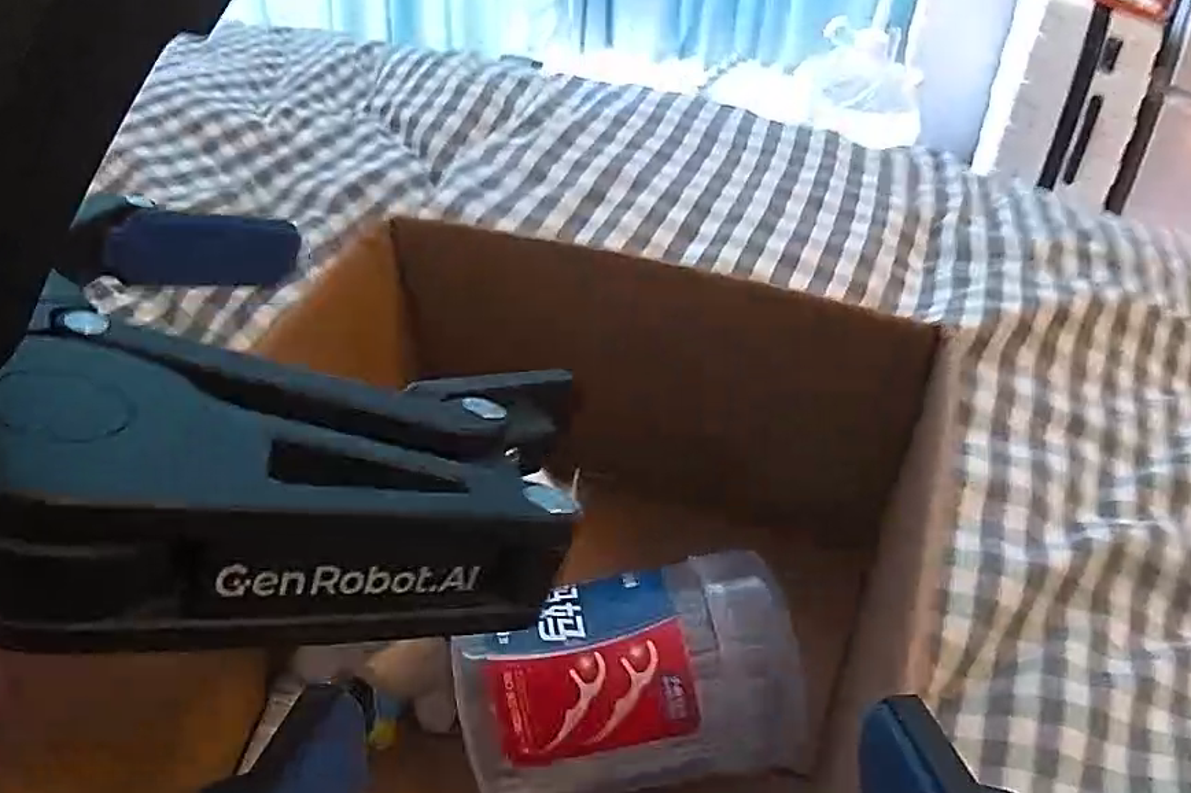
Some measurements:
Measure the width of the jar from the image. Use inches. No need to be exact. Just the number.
2
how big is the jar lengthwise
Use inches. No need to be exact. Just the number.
4
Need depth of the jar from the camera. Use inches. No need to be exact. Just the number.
8
